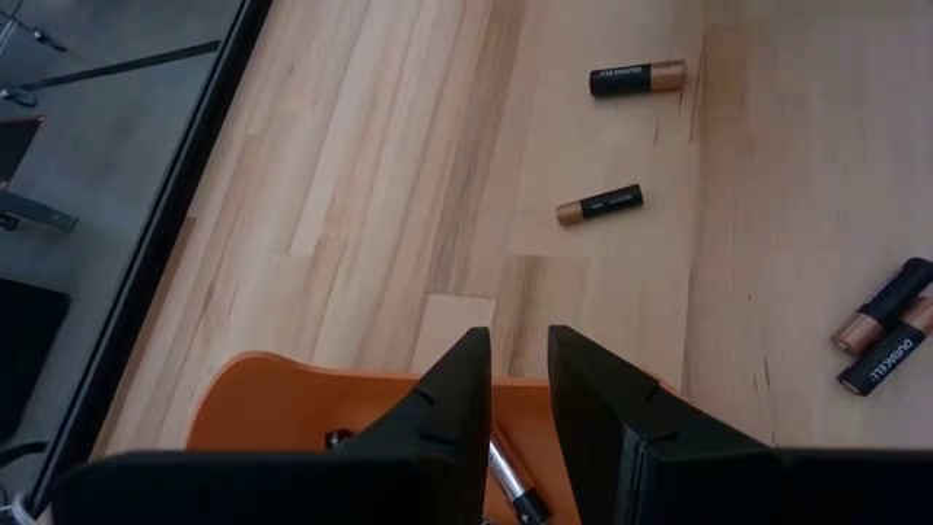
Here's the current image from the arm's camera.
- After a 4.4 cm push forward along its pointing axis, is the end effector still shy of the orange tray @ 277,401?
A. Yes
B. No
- A.
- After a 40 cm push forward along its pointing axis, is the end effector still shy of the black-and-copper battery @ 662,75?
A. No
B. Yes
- A.
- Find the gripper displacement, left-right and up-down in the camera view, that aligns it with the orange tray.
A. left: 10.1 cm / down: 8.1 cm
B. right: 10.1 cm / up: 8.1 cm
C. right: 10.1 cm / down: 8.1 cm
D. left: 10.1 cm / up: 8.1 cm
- A.
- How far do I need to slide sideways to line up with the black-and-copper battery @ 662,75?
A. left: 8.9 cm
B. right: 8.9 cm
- B.
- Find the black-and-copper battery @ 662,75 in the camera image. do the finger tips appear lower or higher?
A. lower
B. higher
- A.
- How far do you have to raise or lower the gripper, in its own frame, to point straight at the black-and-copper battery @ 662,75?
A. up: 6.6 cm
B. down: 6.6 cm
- A.
